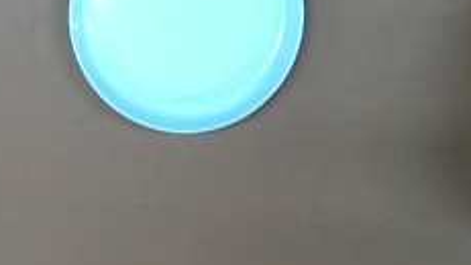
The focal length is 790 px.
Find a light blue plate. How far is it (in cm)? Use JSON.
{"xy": [184, 3], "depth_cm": 63.5}
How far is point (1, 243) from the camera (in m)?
0.677
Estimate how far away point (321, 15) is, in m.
0.642
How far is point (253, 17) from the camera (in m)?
0.635
